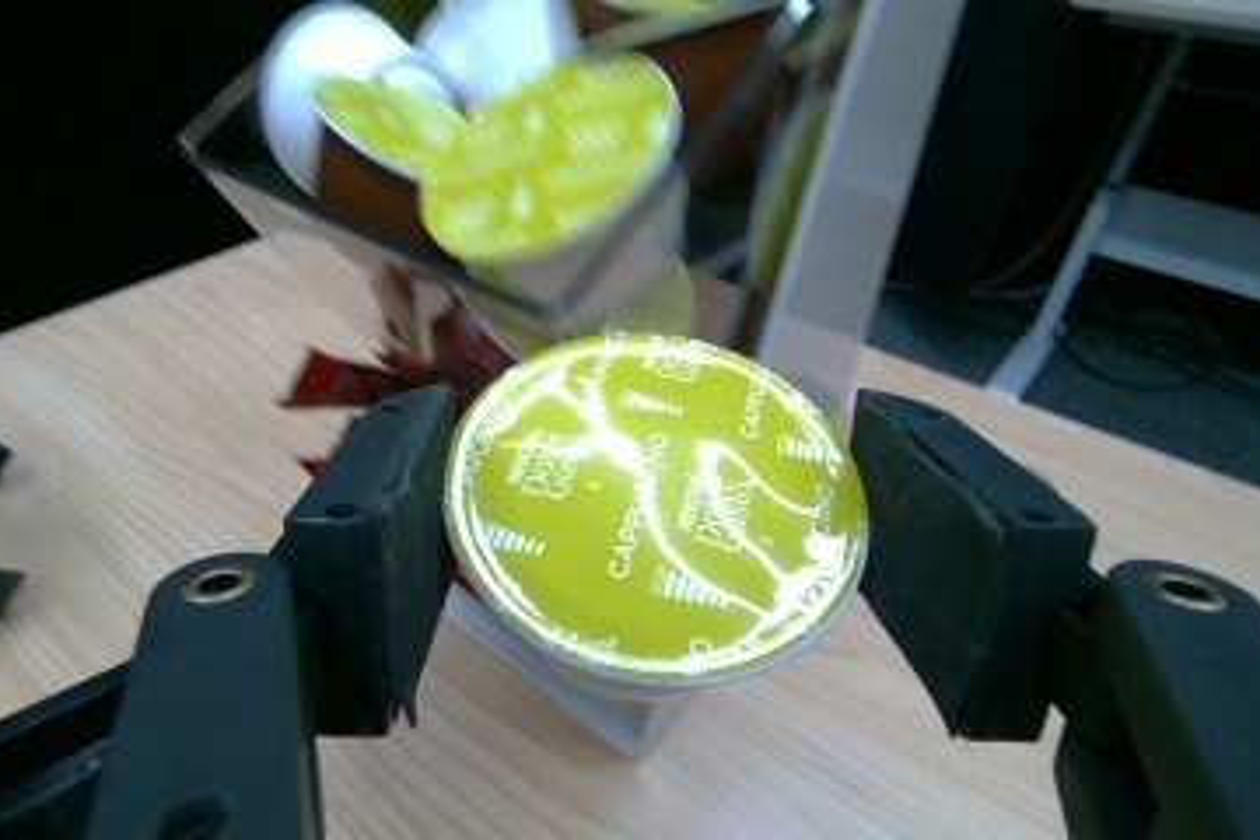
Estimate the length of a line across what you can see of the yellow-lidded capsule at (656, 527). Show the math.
Real span ≈ 5.1 cm
Edge pixels: (484, 393), (807, 645)
Span in pixels = √((807 − 484)² + (645 − 393)²) = 410 px
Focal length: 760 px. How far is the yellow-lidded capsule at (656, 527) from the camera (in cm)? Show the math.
Distance from the camera = focal length × real span ÷ span in pixels = 760 × 5.1 ÷ 410 = 9.5 cm
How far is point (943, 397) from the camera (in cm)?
46.0
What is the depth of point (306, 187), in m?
0.190
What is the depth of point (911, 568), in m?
0.086
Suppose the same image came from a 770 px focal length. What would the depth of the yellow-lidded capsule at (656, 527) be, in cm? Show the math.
Distance from the camera = focal length × real span ÷ span in pixels = 770 × 5.1 ÷ 410 = 9.6 cm
